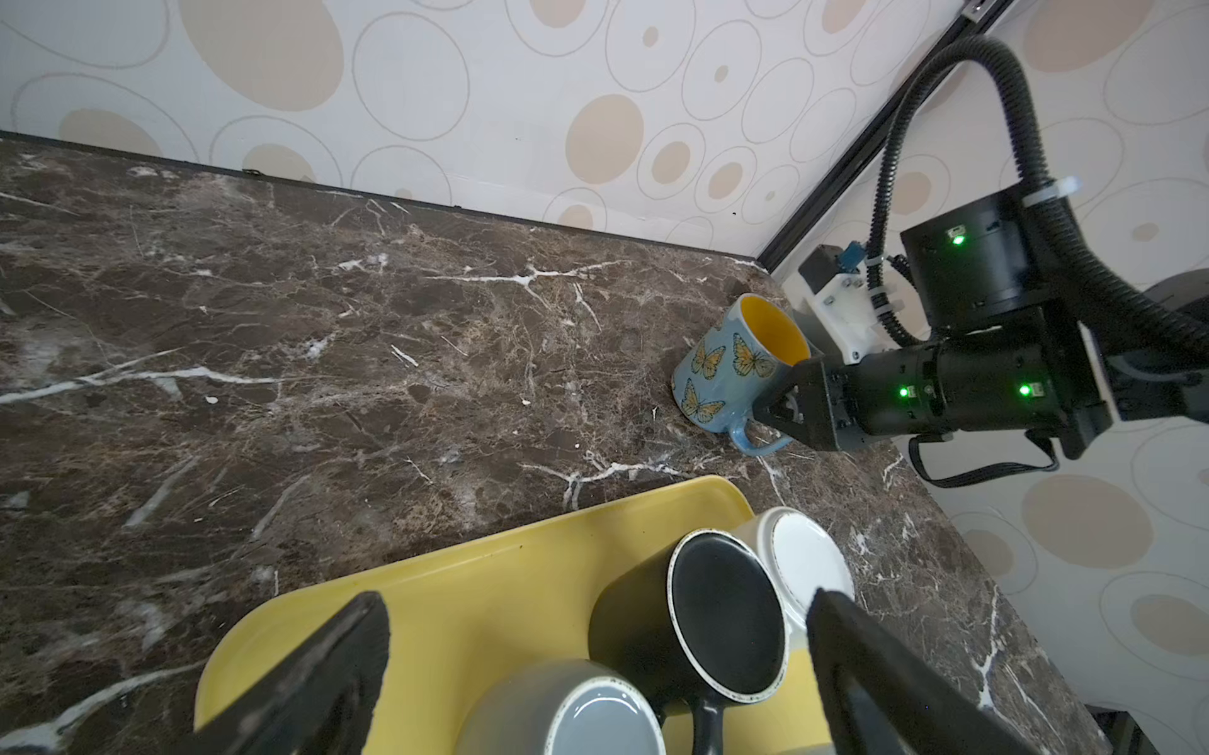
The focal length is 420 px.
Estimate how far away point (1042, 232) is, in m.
0.20
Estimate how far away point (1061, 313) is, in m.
0.21
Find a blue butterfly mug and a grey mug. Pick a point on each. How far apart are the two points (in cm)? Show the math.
Blue butterfly mug: pixel (733, 372), depth: about 38.7 cm
Grey mug: pixel (577, 711), depth: about 16.5 cm
Gap in the image plane: about 18.2 cm
Depth gap = 38.7 - 16.5 = 22.2 cm
Distance = sqrt(gap in the image plane^2 + depth gap^2) = sqrt(18.2^2 + 22.2^2) = 28.7 cm
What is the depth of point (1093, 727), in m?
0.45
